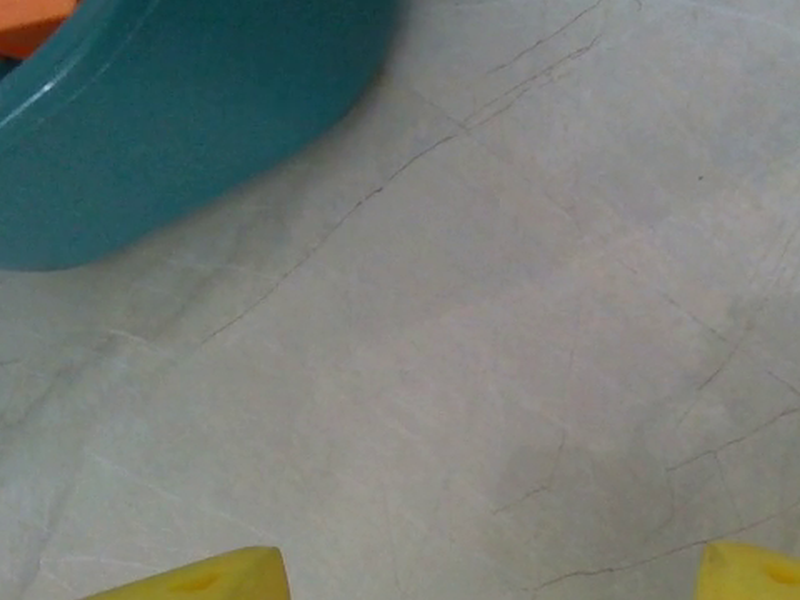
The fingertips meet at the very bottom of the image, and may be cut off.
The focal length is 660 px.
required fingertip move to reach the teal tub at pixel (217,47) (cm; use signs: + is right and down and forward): (-4.2, -6.8, +4.1)
